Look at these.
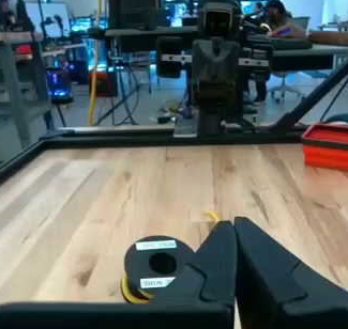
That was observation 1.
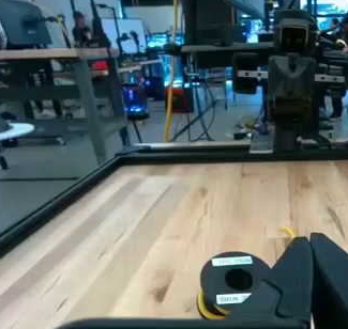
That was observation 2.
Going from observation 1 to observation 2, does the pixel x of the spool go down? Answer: no
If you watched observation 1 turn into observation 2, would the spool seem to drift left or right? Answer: right
